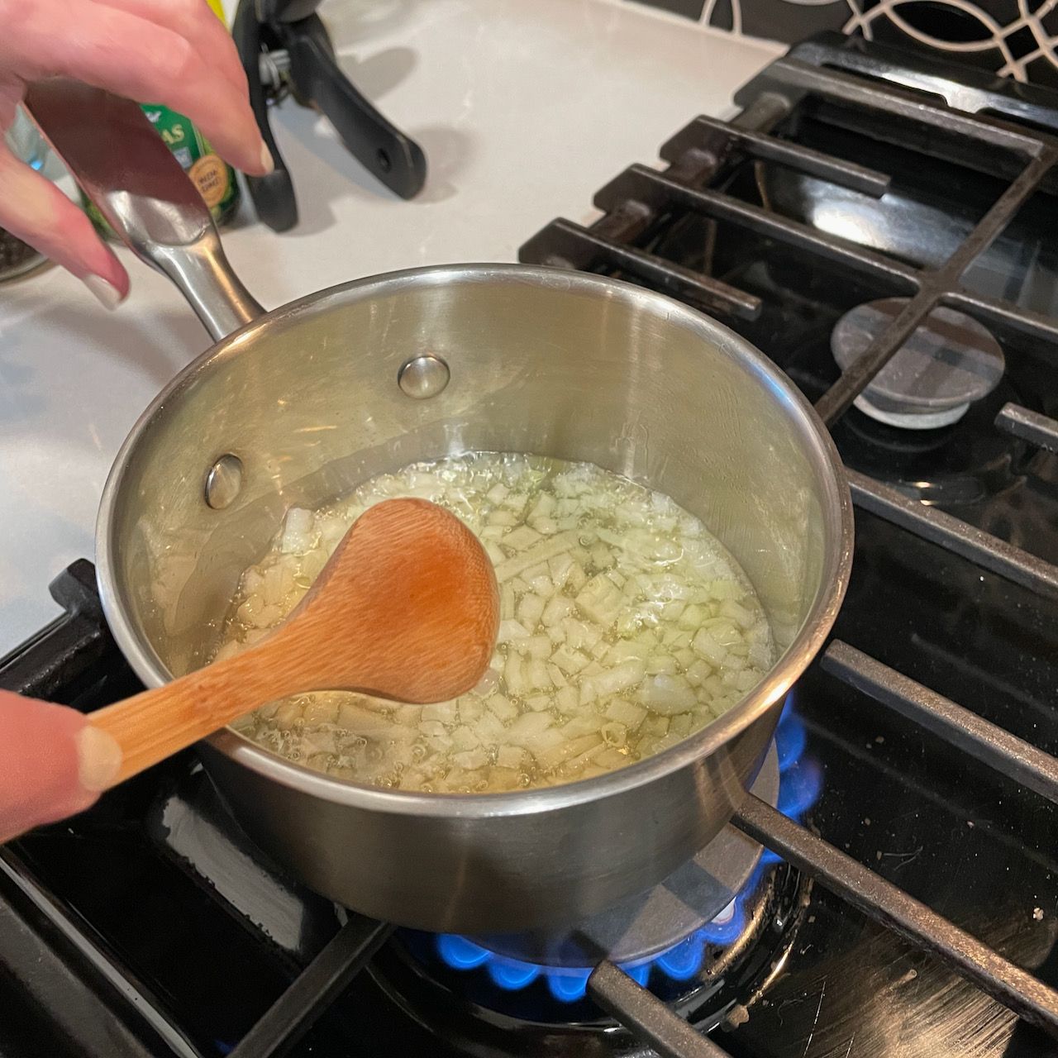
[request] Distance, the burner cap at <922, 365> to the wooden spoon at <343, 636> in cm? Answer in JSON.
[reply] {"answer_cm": 21.4}
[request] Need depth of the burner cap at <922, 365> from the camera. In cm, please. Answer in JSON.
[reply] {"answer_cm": 49.1}
